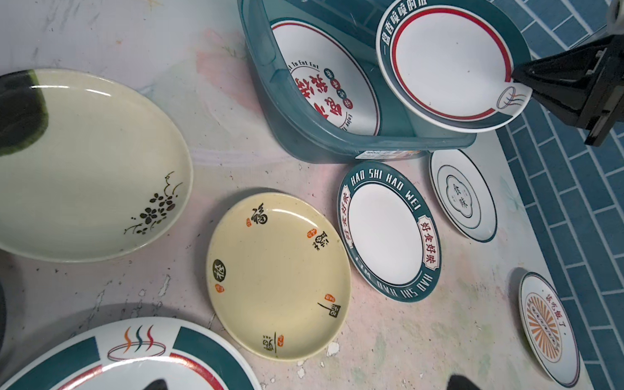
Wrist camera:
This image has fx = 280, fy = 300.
The distance from the camera to the point at x=530, y=162 is 29.3 in.
Measured in 3D, the distance from the large green-rimmed plate at pixel x=123, y=388 to the point at x=589, y=286 is 33.6 in.
Comparing the large green-rimmed plate at pixel x=123, y=388 with the point at x=556, y=98, the object at greater depth is the point at x=556, y=98.
